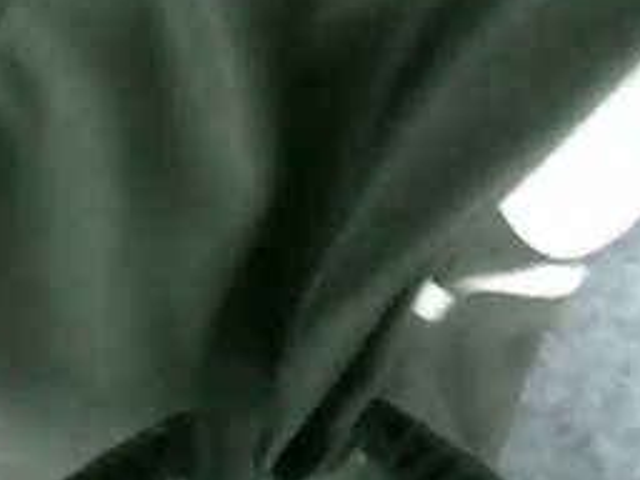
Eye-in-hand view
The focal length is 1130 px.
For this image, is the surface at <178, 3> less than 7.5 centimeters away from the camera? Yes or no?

No.

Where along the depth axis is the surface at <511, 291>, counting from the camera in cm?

13.3 centimeters.

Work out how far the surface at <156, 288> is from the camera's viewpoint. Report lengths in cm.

12.3 centimeters.

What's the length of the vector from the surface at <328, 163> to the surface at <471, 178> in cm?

1.7 centimeters.

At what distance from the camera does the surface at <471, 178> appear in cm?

11.4 centimeters.

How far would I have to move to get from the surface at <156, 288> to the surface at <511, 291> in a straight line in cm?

4.2 centimeters.

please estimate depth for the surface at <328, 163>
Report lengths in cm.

12.4 centimeters.

